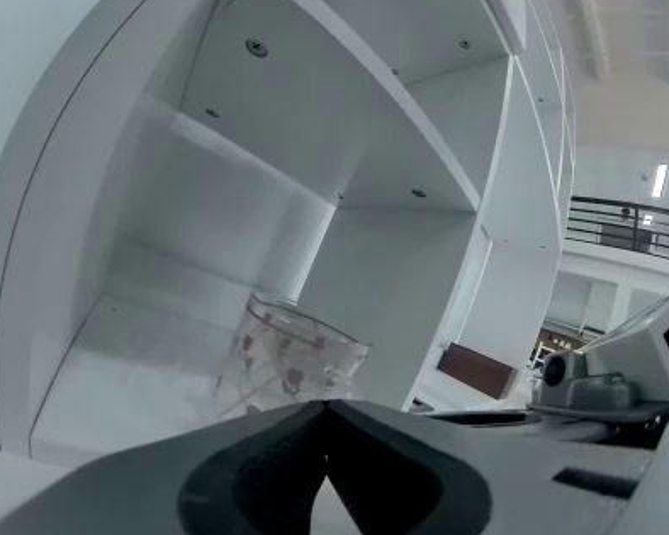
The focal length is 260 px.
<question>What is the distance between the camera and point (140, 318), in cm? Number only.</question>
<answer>23.4</answer>
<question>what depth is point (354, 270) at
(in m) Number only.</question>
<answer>0.323</answer>
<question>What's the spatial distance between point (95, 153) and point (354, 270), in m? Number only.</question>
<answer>0.280</answer>
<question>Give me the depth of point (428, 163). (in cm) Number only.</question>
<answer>19.1</answer>
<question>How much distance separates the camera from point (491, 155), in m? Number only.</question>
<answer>0.238</answer>
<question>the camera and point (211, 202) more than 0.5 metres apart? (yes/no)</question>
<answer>no</answer>
